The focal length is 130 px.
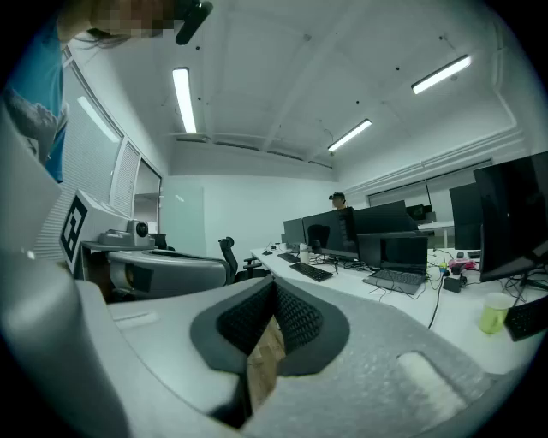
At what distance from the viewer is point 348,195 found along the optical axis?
3.810 metres

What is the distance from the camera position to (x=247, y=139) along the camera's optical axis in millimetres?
3191

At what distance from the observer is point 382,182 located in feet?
8.673

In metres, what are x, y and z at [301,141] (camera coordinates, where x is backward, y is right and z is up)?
(-3.296, 0.746, 2.041)

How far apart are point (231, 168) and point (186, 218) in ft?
5.277

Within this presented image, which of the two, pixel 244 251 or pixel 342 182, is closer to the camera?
pixel 244 251

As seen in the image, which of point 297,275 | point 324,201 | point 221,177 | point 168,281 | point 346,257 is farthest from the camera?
point 324,201

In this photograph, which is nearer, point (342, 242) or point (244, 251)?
point (342, 242)

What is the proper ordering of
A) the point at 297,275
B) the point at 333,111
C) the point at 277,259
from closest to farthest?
the point at 297,275, the point at 277,259, the point at 333,111

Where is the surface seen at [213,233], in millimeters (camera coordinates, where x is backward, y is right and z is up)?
(-2688, -1353, -407)

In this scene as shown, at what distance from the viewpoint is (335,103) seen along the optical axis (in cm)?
195.0

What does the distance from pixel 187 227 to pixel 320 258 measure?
265.5cm

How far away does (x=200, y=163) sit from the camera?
2.814m

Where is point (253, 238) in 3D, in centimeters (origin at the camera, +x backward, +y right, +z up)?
(-298.3, -49.5, -55.3)

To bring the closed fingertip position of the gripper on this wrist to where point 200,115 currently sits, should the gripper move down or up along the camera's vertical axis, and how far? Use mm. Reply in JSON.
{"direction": "up", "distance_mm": 2083}

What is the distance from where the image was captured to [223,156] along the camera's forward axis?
3.063m

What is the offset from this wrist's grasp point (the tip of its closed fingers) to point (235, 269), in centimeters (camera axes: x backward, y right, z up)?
(-150.7, -52.6, -67.3)

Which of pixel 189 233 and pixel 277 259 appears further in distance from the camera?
pixel 189 233

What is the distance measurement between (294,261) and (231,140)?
133.91 inches

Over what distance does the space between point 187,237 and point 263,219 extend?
1.773 m

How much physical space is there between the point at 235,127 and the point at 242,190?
59.96 inches

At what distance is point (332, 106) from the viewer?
2046 millimetres

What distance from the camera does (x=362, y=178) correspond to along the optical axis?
3.115m

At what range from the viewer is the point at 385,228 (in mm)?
831

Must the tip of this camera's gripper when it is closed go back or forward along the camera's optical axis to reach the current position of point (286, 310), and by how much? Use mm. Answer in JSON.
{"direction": "back", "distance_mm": 23}

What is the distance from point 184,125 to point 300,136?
267.4 cm

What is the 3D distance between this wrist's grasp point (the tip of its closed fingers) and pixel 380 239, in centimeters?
94.5
